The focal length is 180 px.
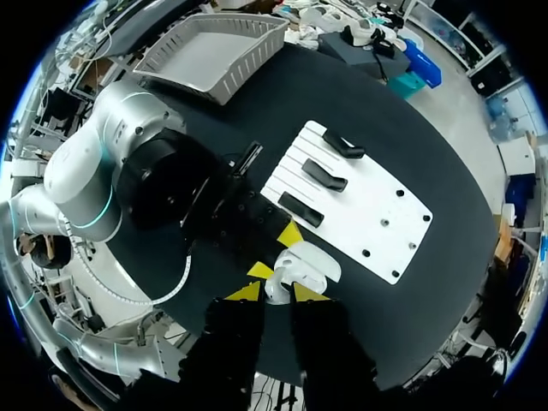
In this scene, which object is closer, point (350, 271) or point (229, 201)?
point (229, 201)

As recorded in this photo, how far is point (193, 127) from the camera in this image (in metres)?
0.30

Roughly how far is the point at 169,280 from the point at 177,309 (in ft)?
0.25

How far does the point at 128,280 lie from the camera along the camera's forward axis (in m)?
1.05

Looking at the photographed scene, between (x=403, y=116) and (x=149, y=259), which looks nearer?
(x=403, y=116)

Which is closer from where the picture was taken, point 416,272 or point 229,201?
point 229,201

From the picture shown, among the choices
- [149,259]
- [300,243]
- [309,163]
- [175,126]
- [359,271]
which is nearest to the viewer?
[300,243]

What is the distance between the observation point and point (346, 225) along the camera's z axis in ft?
0.91

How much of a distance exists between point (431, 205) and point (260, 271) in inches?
13.65

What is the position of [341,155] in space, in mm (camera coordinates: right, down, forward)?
(104, -98, 272)

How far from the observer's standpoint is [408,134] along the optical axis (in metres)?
0.26

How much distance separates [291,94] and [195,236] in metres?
0.29

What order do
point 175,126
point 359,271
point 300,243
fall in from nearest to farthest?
point 300,243 → point 175,126 → point 359,271

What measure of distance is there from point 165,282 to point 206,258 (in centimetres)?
13.8

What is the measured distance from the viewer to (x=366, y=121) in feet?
0.89

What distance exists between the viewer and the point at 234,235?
0.516 ft

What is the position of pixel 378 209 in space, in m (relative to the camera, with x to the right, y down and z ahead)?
(0.169, -0.010, 0.269)

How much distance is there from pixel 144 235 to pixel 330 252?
0.39 meters

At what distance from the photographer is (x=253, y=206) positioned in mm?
152

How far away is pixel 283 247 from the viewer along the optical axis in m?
0.15

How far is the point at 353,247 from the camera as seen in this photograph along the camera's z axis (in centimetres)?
27.7

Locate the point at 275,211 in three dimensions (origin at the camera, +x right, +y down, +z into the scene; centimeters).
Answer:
(-0.2, -0.3, 15.1)
